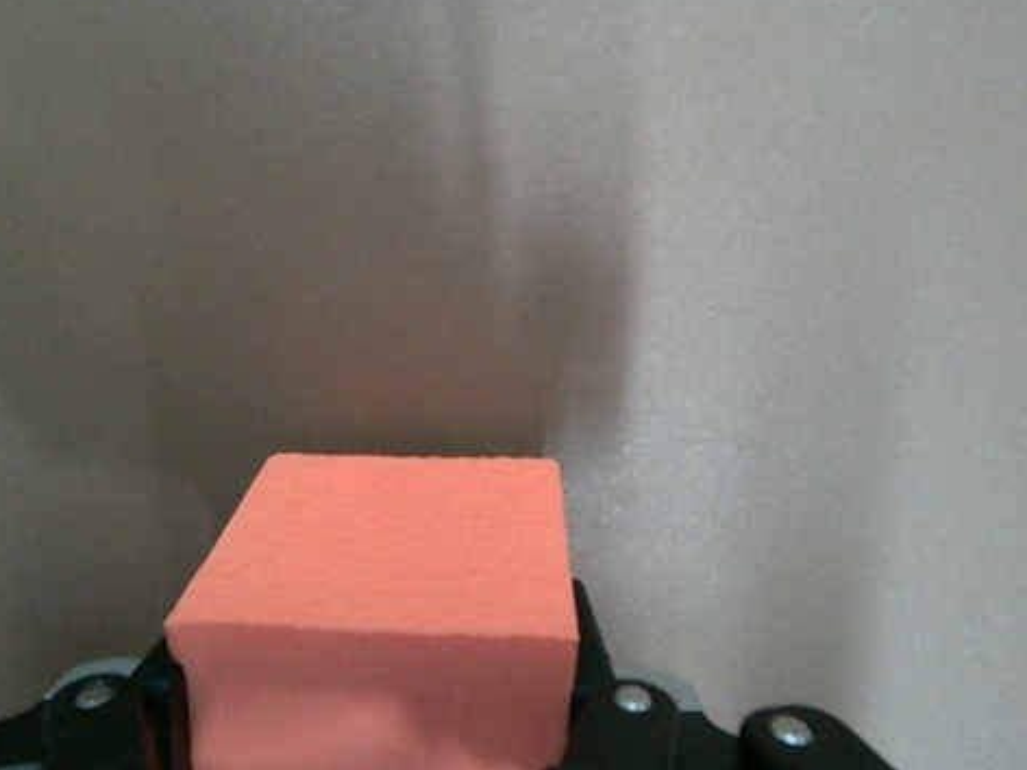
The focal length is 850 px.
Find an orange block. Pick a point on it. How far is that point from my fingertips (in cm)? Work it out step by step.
Where the fingertips would meet: at (395, 647), depth ≈ 16.4 cm
Orange block: at (370, 636), depth ≈ 11.9 cm
Ahead = object depth - fingertip depth = 11.9 - 16.4 = -4.5 cm
Right of the fingertips ≈ -0.1 cm
Down from the fingertips ≈ -1.9 cm
Straight-line distance = sqrt(ahead^2 + right^2 + down^2) = sqrt((-4.5)^2 + (-0.1)^2 + (-1.9)^2) = 4.9 cm
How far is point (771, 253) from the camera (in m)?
0.169
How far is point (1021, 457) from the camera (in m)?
0.177
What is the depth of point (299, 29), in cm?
16.1
